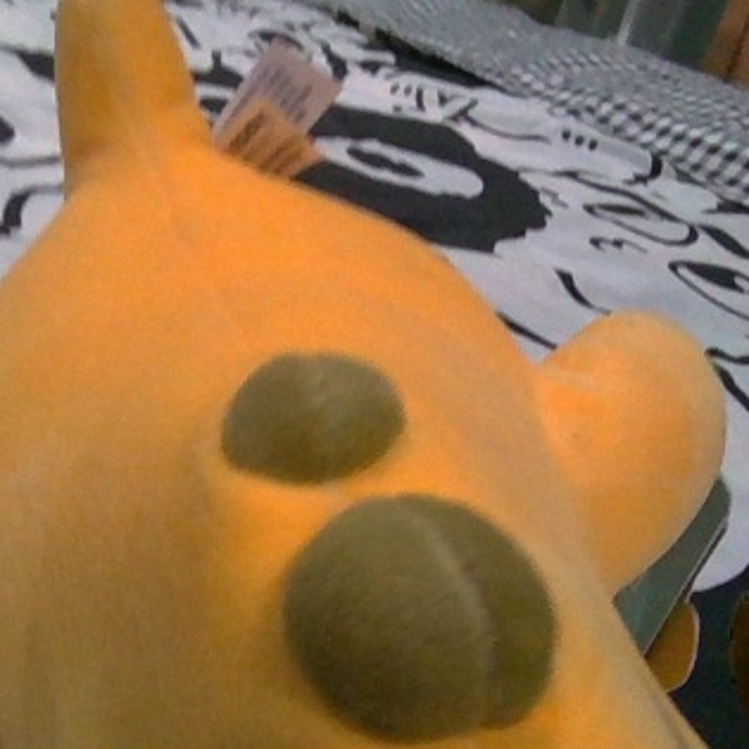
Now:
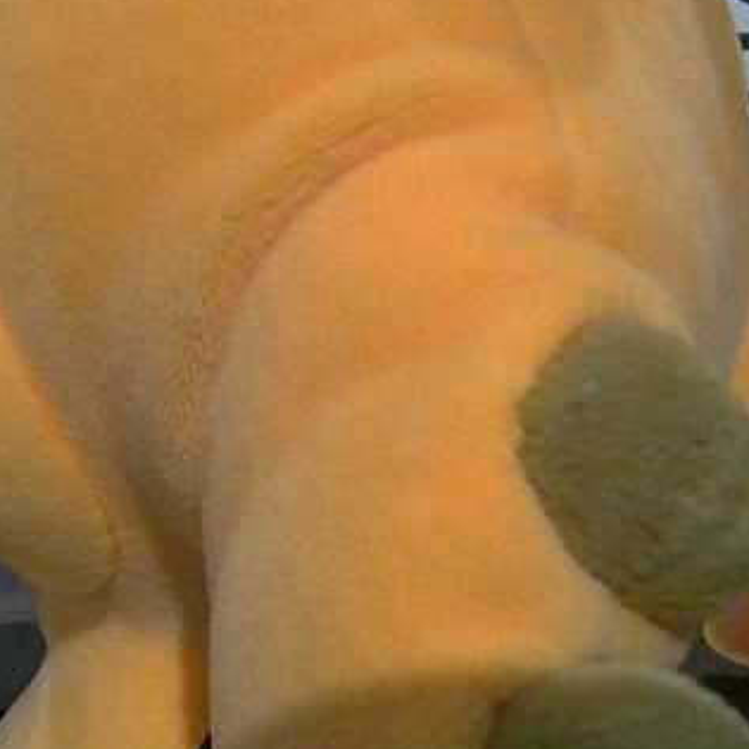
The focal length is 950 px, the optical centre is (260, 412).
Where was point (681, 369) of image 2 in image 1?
moved
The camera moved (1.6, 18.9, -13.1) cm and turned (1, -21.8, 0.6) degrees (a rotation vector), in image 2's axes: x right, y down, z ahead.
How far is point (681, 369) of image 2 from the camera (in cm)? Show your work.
In image 1: it moved, so can't triangulate
Depth ≈ 6.1 cm
